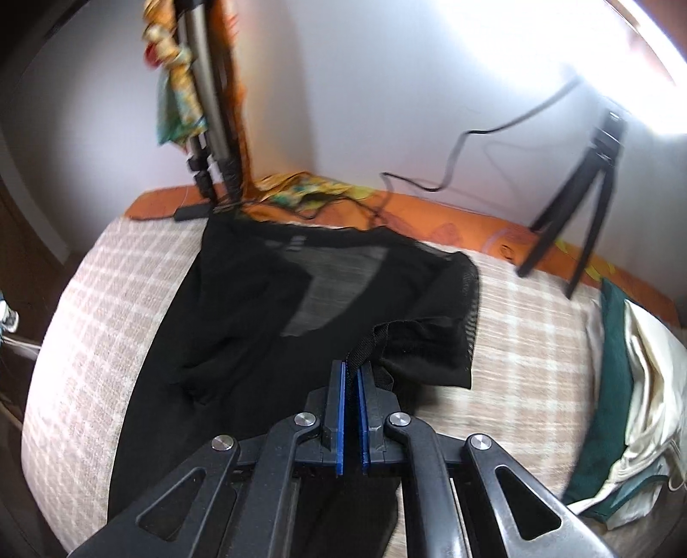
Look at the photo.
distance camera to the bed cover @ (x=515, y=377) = 0.17 meters.
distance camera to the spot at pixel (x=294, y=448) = 0.06 meters.
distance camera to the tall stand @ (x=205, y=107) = 0.20 meters.
